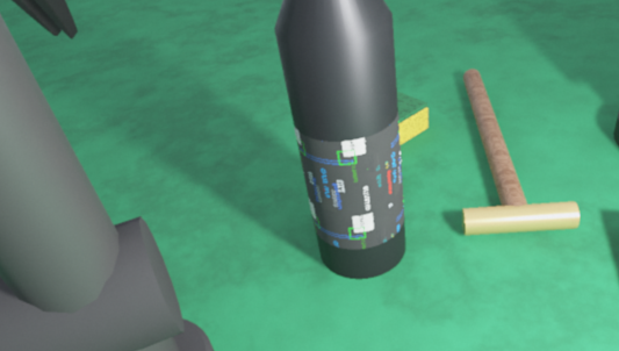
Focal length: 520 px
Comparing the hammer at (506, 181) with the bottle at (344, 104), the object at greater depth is the hammer.
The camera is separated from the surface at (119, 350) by 0.34 m.
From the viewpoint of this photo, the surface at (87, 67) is 1.03 m away.
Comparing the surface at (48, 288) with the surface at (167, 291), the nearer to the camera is the surface at (48, 288).
